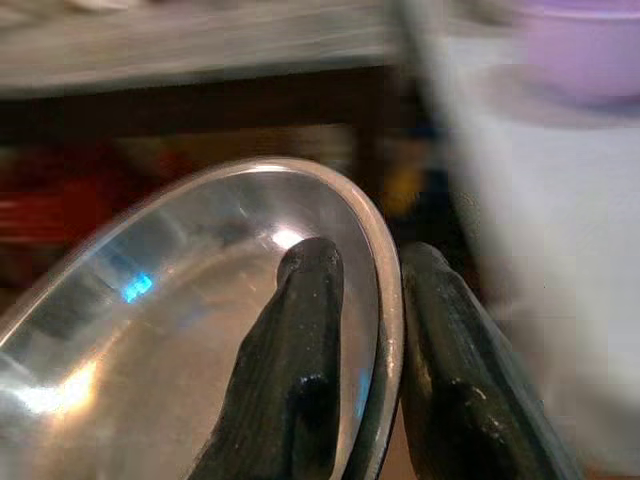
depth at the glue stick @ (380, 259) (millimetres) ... can't see any glue stick
3D dist the surface at (477, 166) to the surface at (490, 91) (millimetres) ... 120
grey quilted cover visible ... no
steel plate in frame ... yes
